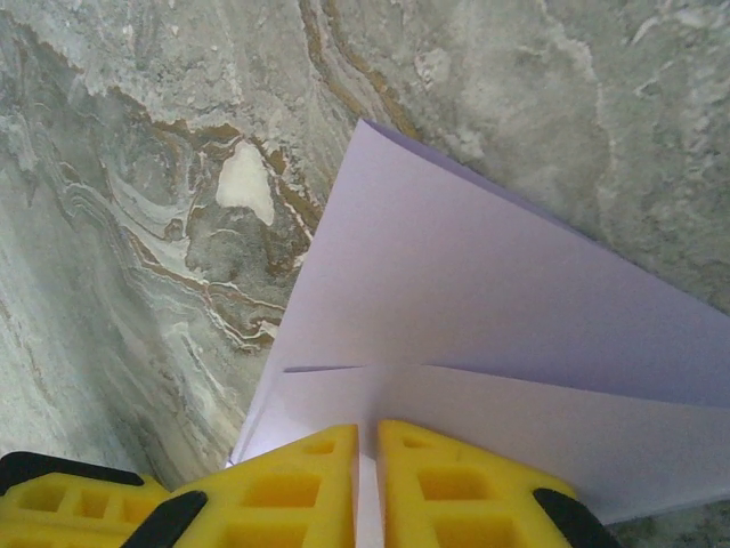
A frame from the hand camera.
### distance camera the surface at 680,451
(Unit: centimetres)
Roughly 6.3 centimetres.

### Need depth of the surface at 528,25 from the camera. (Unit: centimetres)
6.9 centimetres, roughly.

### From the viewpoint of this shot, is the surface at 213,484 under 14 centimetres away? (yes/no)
Yes.

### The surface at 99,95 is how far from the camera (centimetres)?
It's about 14.2 centimetres away.

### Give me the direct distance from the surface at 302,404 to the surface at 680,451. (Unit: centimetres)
They're about 7.5 centimetres apart.

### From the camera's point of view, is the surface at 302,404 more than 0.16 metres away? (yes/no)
No.

